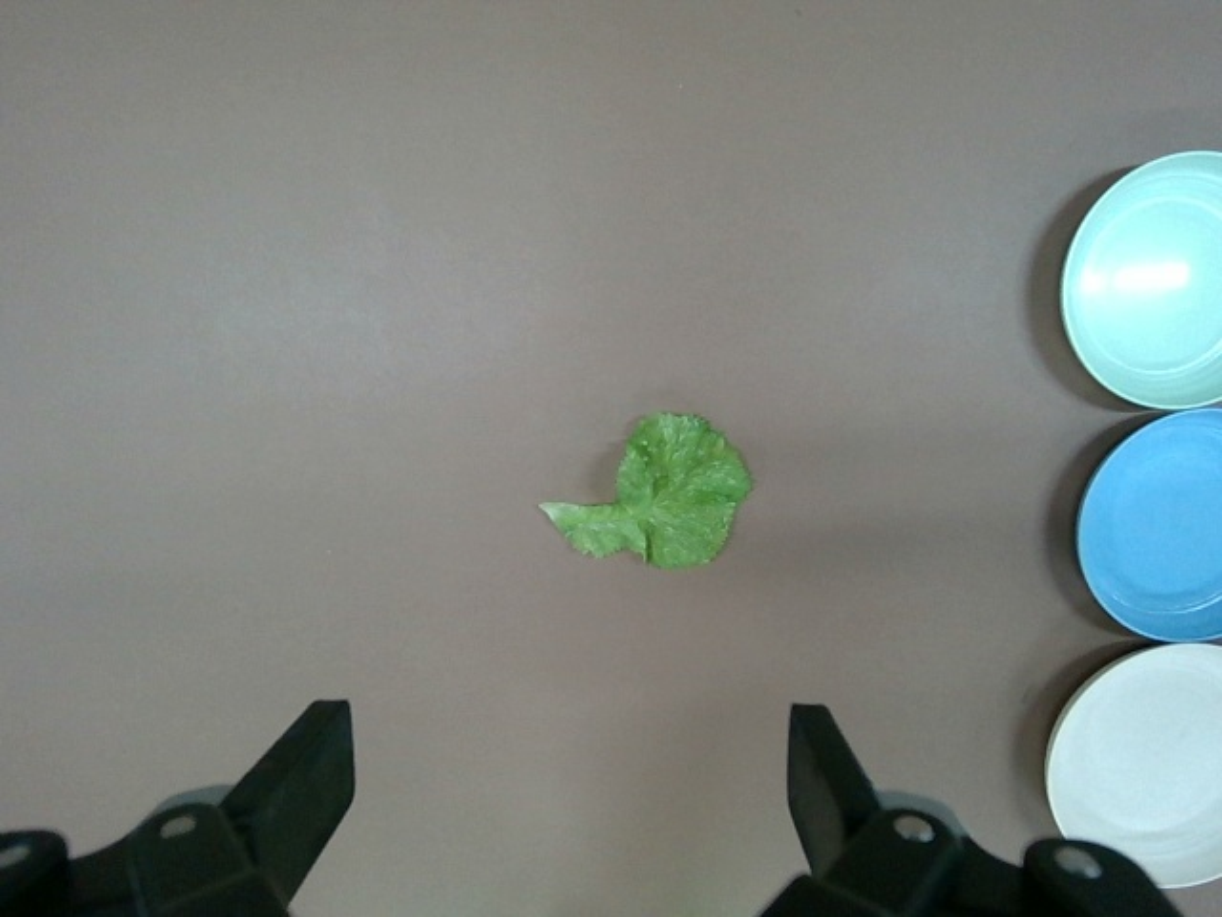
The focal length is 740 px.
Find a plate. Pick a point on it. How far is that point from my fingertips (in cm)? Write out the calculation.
Where the fingertips would meet: pixel (570, 746), depth: about 16.4 cm
Plate: pixel (1142, 262), depth: about 58.7 cm
Forward = object depth - fingertip depth = 58.7 - 16.4 = 42.3 cm
Right of the fingertips: about 43.1 cm
Down from the fingertips: about -22.6 cm
Distance = sqrt(forward^2 + right^2 + down^2) = sqrt(42.3^2 + 43.1^2 + (-22.6)^2) = 64.5 cm
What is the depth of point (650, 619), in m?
0.631
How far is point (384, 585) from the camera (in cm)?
62.1
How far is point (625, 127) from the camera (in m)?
0.575
